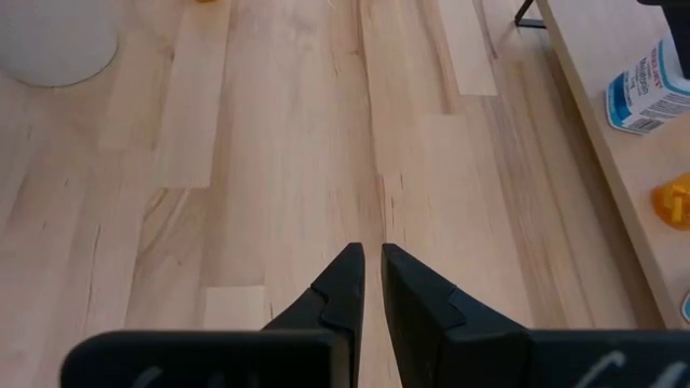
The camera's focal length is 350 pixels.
For the fingertips to be even with the white bottle at pixel [648, 93], the arm must advance 0.180 m.
Seen from the wrist camera, the white bottle at pixel [648, 93] sits off the gripper axis vertically, at 0.038 m up.
The fingertips would draw even with the orange bottle at pixel [672, 193] after a forward move of 0.151 m.
